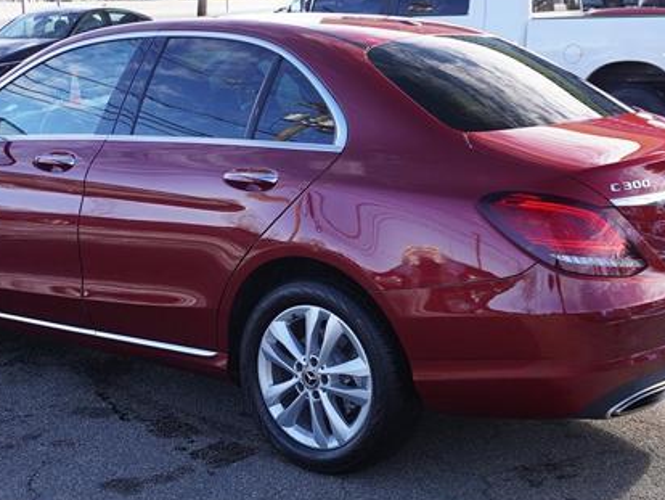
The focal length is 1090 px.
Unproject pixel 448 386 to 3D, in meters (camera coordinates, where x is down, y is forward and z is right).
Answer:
(0.46, 3.71, 0.40)

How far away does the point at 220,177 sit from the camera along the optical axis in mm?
4139

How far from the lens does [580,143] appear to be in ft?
12.8

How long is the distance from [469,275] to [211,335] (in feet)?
3.88

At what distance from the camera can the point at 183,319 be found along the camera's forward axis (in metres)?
4.32

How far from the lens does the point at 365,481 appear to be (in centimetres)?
400

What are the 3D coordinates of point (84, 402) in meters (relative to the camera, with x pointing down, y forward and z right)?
(0.68, 4.79, -1.11)

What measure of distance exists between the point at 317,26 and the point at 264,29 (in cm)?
23

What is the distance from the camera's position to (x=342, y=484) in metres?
3.98

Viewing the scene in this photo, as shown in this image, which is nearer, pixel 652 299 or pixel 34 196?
pixel 652 299

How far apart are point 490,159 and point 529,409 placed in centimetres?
84

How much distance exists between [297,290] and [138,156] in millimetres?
955

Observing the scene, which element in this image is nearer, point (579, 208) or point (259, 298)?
point (579, 208)

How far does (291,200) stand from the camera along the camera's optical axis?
394 centimetres

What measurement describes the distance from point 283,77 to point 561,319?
1476 millimetres

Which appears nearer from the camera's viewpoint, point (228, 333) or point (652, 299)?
point (652, 299)

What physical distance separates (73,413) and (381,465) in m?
1.41

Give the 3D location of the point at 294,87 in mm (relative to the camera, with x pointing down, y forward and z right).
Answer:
(-625, 4182, -146)

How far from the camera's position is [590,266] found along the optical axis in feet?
11.5

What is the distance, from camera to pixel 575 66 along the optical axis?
438 inches

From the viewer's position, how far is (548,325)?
3.50 m
